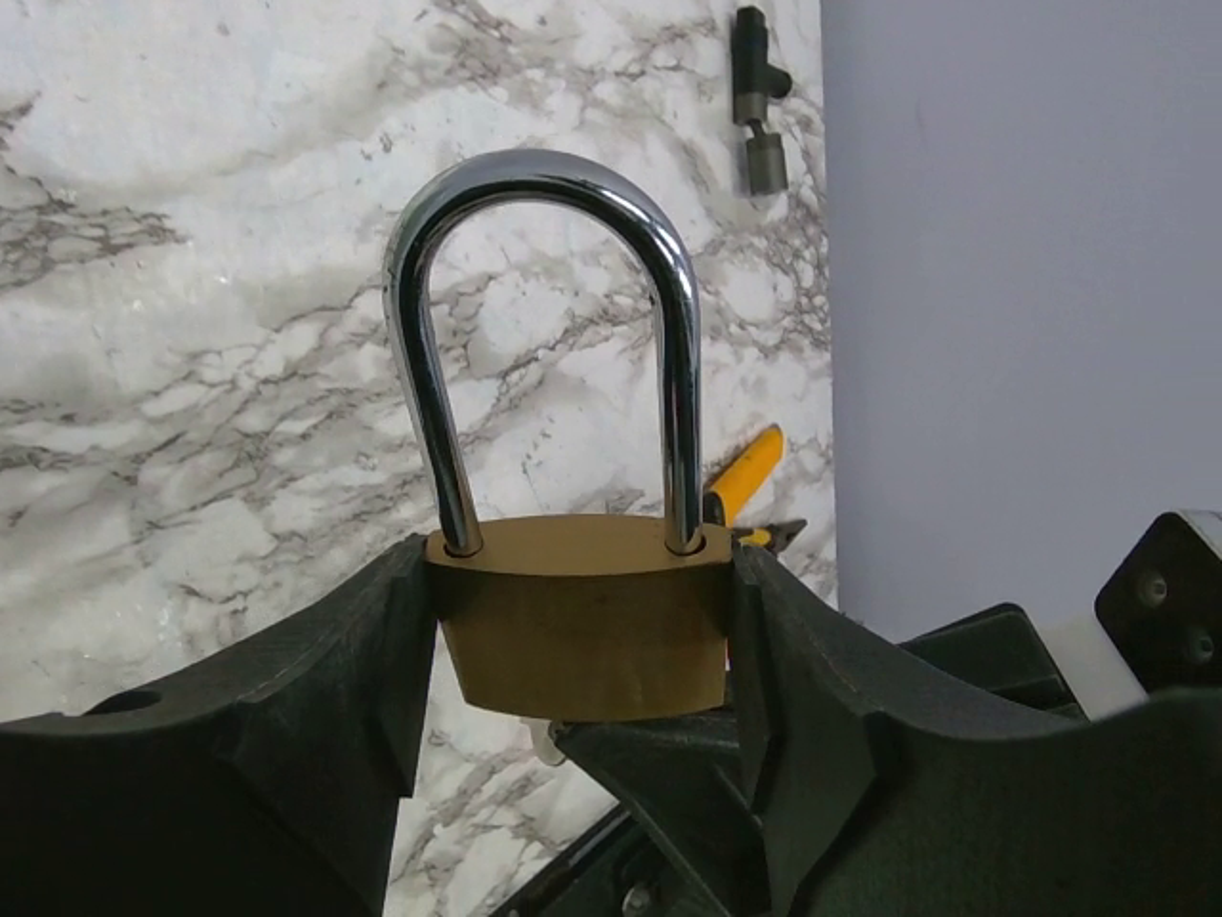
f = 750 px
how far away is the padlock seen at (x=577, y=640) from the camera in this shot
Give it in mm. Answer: around 135 millimeters
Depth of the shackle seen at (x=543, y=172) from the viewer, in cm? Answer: around 10.2 centimeters
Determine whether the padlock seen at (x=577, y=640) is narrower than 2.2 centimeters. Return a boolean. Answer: false
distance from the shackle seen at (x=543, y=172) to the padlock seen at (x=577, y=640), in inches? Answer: around 3.1 inches
